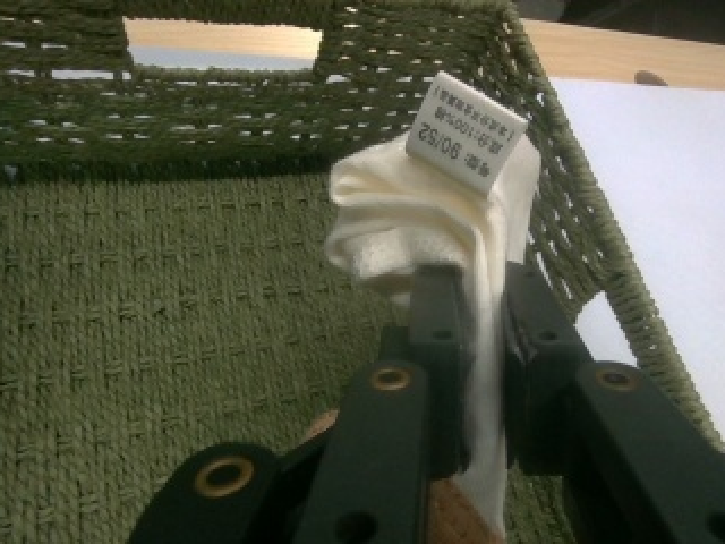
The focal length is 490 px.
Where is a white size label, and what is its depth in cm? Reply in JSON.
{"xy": [465, 132], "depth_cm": 10.1}
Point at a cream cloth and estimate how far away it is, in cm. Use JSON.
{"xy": [420, 214], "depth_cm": 10.9}
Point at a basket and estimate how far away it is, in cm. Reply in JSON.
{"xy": [114, 341], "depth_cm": 21.6}
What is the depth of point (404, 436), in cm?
6.0
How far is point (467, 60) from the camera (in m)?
0.260
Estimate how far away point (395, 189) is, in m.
0.113
